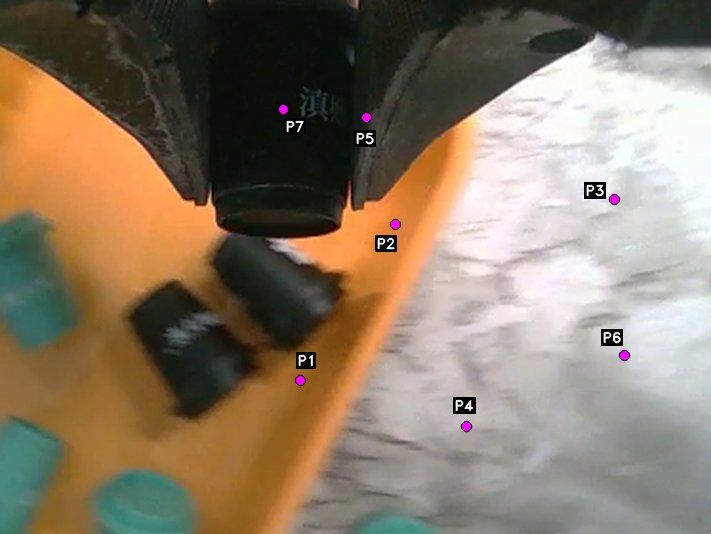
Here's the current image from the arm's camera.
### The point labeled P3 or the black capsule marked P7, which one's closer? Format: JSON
{"result": "black capsule marked P7"}

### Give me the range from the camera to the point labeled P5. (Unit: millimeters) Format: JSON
{"result_mm": 102}

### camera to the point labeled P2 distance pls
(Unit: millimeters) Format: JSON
{"result_mm": 249}

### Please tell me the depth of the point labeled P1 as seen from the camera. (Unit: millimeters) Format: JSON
{"result_mm": 264}

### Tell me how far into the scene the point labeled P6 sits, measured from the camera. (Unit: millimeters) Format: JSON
{"result_mm": 287}

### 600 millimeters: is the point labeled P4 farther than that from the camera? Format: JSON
{"result": false}

